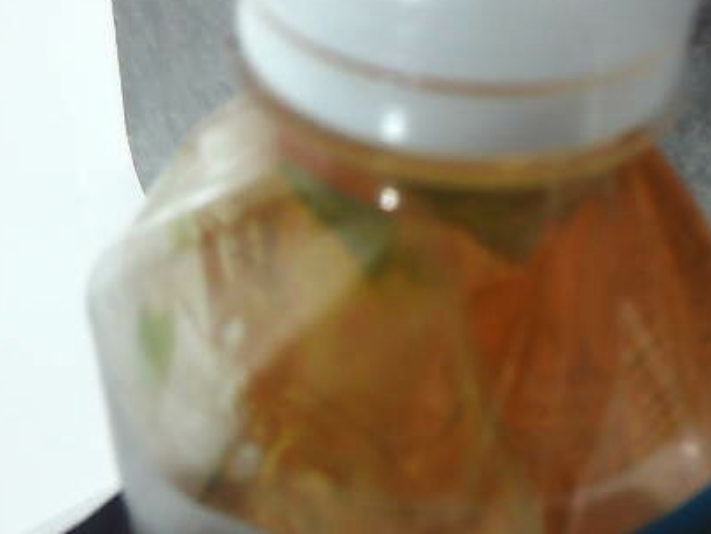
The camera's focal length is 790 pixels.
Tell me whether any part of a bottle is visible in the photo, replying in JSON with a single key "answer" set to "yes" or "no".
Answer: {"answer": "yes"}
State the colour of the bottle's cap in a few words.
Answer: White
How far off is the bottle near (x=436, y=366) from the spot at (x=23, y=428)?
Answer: Around 28.8 inches.
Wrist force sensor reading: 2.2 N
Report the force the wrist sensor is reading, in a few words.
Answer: 2.2 N
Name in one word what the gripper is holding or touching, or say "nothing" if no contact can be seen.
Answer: nothing
